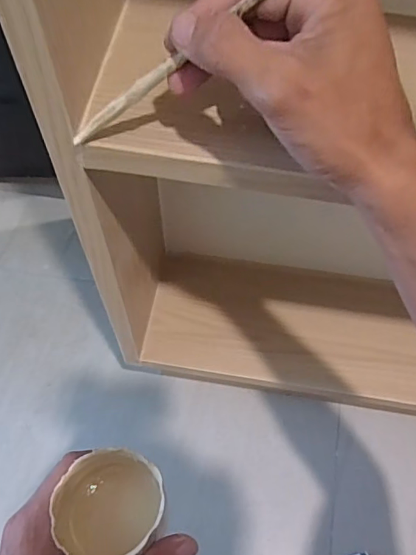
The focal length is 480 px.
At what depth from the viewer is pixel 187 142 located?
12.06 inches

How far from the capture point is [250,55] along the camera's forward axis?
0.226m

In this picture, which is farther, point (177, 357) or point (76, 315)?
point (76, 315)

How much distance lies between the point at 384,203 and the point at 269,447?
1.619 ft

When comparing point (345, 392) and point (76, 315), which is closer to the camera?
point (345, 392)

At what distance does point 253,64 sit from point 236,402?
20.94 inches

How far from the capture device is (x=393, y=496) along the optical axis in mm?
611

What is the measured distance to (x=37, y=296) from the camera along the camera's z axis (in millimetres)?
782

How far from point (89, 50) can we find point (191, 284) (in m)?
0.362

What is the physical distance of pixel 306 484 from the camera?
622 mm

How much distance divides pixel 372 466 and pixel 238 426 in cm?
19.3

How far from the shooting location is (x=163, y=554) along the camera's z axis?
0.837 feet

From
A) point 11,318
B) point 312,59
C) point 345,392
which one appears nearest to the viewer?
point 312,59

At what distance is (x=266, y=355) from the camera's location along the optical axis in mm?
598

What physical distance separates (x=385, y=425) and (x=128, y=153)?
54.3cm

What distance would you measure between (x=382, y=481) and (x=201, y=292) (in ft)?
1.171

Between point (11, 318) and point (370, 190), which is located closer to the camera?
point (370, 190)

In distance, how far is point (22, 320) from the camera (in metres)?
0.757

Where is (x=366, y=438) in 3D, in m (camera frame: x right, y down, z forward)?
(0.224, 0.228, 0.653)

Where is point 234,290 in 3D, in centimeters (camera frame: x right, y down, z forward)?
(3.5, 2.0, 64.1)

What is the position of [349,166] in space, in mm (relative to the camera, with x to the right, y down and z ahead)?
(67, -51, 237)

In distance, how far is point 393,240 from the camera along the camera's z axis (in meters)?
0.248

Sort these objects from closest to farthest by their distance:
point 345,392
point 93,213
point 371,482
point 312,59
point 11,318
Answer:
point 312,59 < point 93,213 < point 345,392 < point 371,482 < point 11,318
